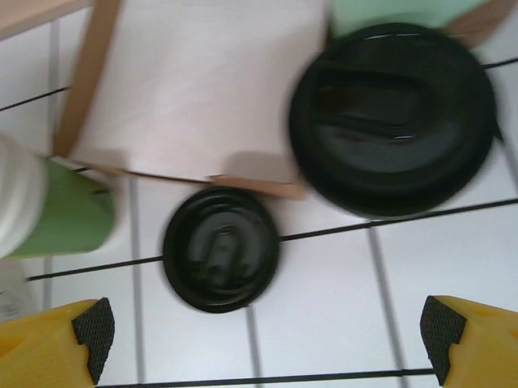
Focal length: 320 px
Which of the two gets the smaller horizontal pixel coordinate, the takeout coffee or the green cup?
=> The green cup
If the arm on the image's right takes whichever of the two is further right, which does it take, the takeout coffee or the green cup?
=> The takeout coffee
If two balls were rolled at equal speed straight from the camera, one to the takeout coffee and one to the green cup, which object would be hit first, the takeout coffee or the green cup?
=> The takeout coffee
